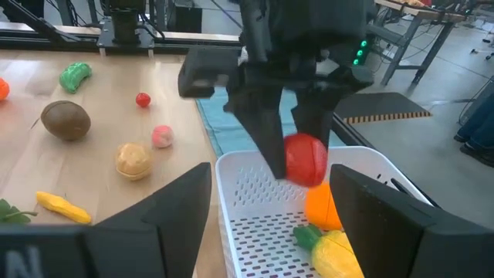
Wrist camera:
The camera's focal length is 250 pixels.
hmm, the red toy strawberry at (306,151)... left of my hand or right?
The red toy strawberry at (306,151)? right.
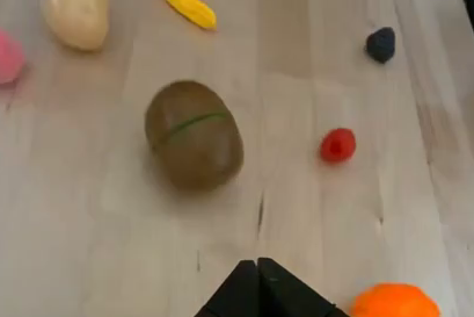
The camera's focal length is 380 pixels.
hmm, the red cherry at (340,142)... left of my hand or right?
The red cherry at (340,142)? right.
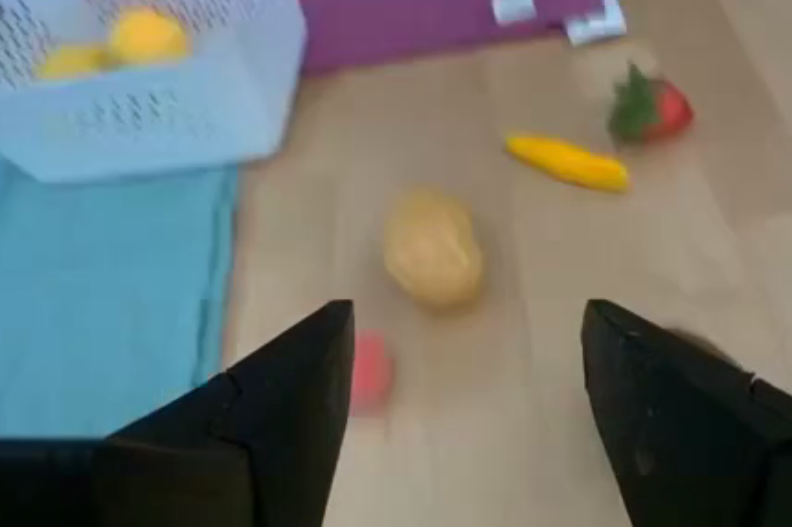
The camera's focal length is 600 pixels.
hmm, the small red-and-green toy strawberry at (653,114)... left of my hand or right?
The small red-and-green toy strawberry at (653,114)? right.
